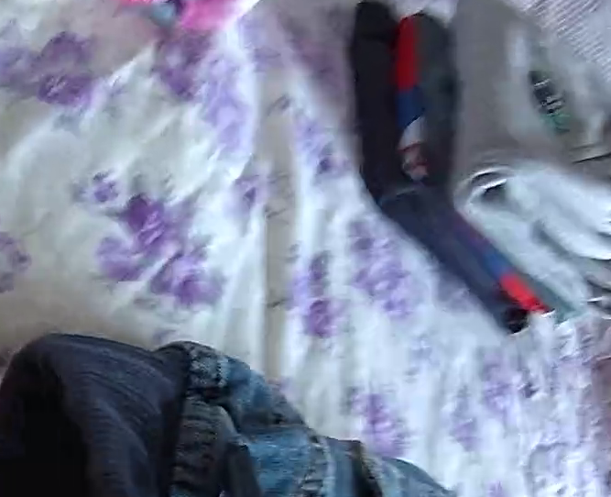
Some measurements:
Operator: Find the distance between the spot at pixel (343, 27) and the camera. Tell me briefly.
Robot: Looks like 45.9 centimeters.
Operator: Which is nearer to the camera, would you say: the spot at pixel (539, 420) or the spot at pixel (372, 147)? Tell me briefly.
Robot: The spot at pixel (372, 147), by the look of it.
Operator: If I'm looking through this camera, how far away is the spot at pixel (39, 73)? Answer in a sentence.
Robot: That's 17.1 centimeters.
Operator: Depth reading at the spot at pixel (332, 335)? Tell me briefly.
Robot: Roughly 26.5 centimeters.
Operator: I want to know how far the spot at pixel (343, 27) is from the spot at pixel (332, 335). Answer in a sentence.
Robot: My estimate is 30.1 centimeters.
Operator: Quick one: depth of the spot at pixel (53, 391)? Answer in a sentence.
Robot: The depth is 11.3 centimeters.
